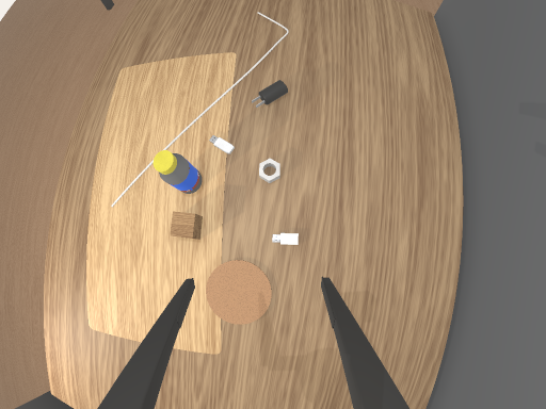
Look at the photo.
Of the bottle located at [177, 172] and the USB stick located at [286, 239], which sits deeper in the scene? The USB stick
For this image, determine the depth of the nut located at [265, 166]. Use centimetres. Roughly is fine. 42 cm
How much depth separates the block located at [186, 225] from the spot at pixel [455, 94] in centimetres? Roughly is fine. 8 cm
